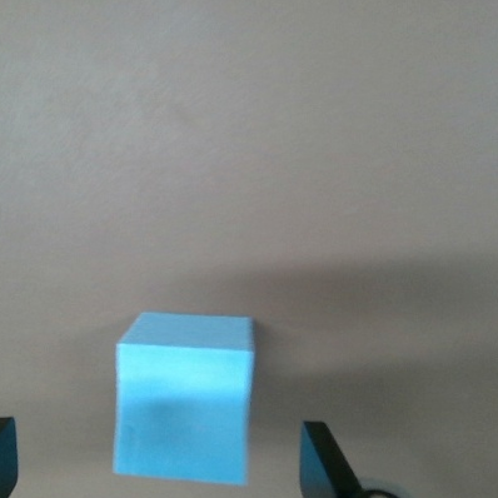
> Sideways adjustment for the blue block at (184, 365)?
Right 7 millimeters
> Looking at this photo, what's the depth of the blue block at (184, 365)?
200 millimeters
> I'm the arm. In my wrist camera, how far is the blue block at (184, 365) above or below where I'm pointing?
Up 10 millimeters
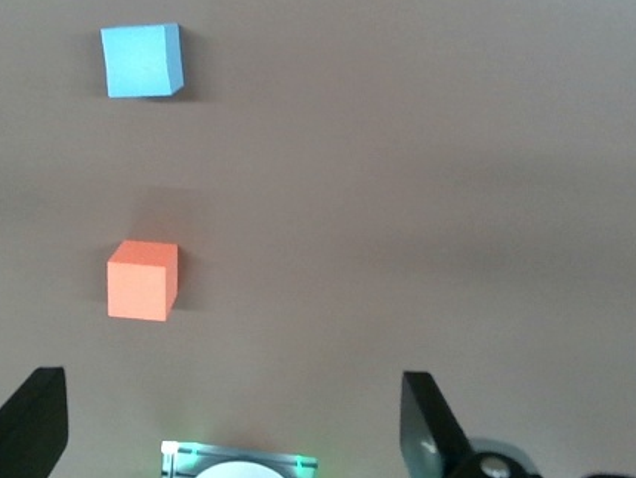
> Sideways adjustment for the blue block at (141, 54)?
Left 109 millimeters
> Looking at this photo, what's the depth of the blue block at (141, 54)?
518 millimeters
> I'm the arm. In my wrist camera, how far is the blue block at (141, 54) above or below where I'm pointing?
Up 128 millimeters
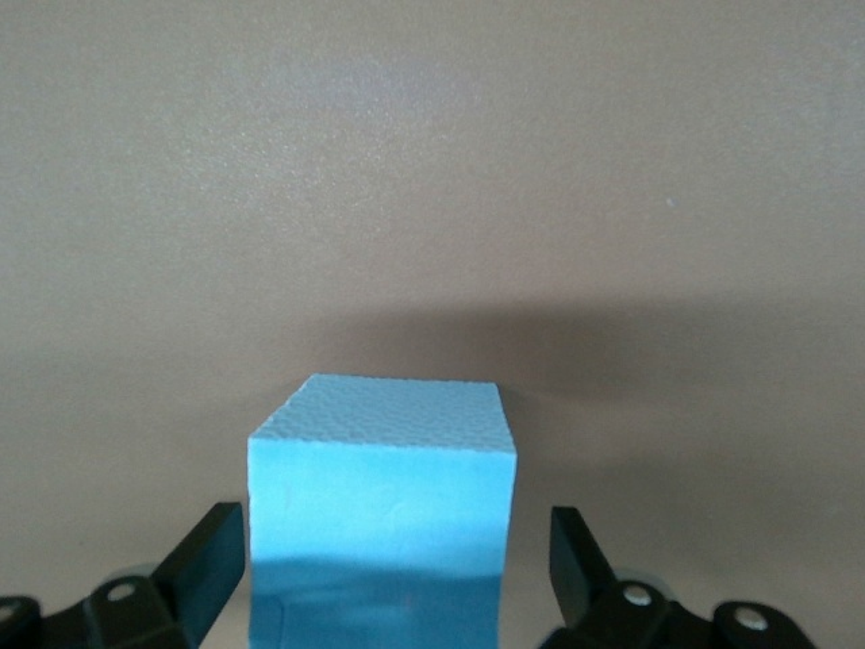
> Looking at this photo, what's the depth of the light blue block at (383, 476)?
109 millimeters
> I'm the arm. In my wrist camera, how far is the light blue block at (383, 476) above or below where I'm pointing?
Up 35 millimeters
